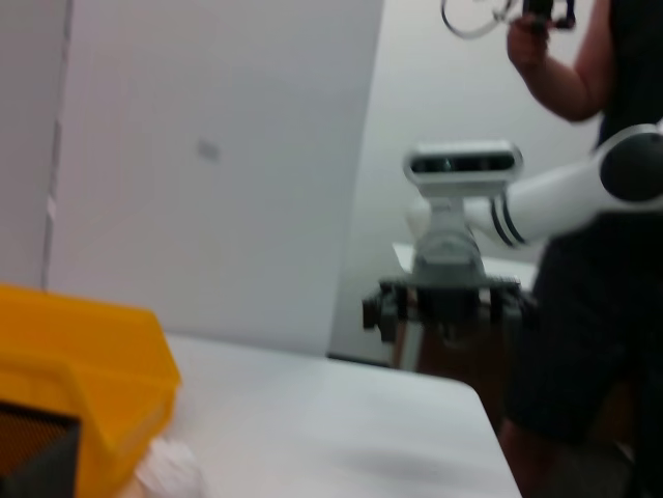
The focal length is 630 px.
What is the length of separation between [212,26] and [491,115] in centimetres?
211.0

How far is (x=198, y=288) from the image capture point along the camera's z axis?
2.878 feet

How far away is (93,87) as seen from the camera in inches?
32.66

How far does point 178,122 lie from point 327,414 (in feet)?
1.398

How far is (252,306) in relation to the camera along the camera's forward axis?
880 mm

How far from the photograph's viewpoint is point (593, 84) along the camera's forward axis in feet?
3.661

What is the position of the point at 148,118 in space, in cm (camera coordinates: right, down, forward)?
(-23.2, -17.5, 83.5)

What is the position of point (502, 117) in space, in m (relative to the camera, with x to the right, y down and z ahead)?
(0.764, -0.575, 2.720)

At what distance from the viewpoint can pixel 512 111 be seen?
8.912 ft

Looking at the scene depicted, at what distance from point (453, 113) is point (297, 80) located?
6.591ft

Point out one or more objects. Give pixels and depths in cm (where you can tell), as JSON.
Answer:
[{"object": "pen holder", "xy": [36, 457], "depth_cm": 32.4}, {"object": "trash can", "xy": [83, 384]}, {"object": "paper ball", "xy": [170, 467], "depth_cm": 46.0}, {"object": "person", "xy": [591, 259], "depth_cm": 118.3}]

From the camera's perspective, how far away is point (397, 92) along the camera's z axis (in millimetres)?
2692

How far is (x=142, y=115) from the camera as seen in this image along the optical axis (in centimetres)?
83.5

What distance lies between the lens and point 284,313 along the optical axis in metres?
0.882

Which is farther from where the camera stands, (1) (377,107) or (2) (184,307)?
(1) (377,107)

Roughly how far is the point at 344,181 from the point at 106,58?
13.63 inches

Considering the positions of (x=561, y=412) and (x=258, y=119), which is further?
(x=561, y=412)

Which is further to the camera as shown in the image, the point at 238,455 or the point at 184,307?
the point at 184,307
